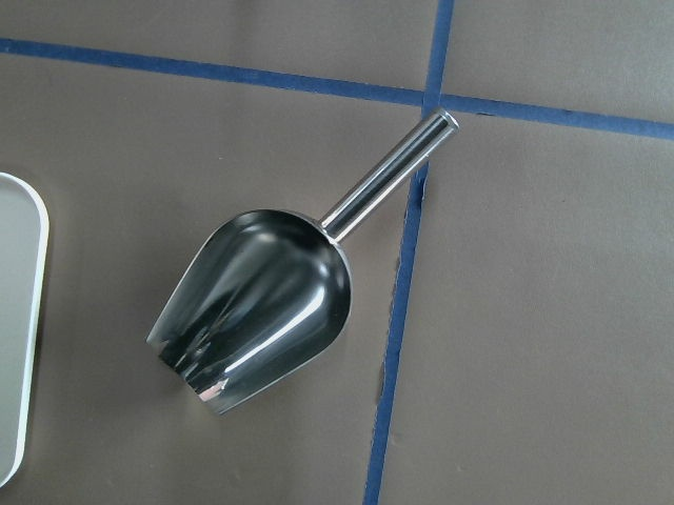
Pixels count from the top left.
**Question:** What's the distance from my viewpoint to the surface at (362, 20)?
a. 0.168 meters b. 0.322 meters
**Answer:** b

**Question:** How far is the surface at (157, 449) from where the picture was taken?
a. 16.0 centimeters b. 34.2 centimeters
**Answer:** b

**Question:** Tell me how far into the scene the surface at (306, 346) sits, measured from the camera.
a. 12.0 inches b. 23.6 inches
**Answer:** a

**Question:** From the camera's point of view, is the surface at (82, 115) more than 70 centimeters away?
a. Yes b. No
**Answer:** b

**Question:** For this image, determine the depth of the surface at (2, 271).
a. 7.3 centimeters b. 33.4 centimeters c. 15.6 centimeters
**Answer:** b

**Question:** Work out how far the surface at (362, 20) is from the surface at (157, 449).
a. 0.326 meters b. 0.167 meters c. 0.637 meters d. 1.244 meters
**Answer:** a

